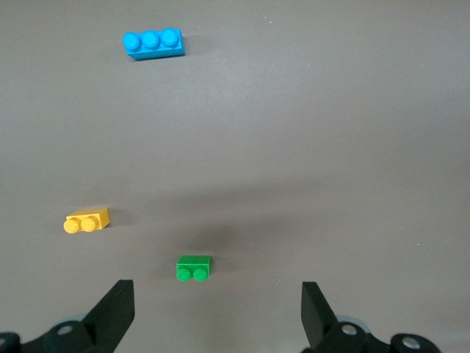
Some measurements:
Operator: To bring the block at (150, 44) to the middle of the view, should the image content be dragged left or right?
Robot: Right.
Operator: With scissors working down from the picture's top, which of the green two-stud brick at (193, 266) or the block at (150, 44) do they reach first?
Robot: The block.
